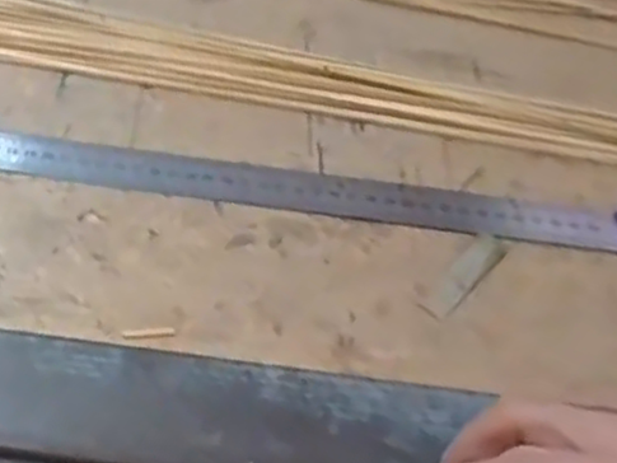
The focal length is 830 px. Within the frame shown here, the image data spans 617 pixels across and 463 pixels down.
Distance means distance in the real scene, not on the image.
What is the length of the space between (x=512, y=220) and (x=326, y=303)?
12.5 centimetres

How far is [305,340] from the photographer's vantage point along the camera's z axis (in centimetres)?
41.4

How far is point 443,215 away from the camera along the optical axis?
1.571 feet

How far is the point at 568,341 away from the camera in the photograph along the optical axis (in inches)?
17.93

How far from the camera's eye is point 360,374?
0.41m

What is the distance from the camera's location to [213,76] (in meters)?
0.50

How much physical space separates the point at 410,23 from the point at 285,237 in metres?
0.22

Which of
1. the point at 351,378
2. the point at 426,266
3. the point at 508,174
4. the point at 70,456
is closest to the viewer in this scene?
the point at 70,456

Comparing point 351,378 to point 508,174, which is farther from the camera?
point 508,174

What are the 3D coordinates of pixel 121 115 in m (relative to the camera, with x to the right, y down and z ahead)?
(-0.108, -0.067, 0.471)

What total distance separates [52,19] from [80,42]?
0.097ft

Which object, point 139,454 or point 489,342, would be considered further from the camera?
point 489,342

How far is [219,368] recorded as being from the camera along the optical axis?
391mm

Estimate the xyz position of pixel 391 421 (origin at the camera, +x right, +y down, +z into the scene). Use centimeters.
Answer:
(3.5, 8.5, 39.7)

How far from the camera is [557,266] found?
1.585 feet

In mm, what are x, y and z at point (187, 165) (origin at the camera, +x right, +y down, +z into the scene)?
(-67, -36, 459)

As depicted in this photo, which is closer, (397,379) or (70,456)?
(70,456)

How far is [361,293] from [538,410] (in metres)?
0.14

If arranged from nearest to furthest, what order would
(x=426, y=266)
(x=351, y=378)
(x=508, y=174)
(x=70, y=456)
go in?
(x=70, y=456)
(x=351, y=378)
(x=426, y=266)
(x=508, y=174)

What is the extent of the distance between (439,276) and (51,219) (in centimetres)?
20.2

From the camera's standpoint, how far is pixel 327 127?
505 mm

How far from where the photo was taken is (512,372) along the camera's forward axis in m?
0.43

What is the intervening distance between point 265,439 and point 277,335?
0.181 feet
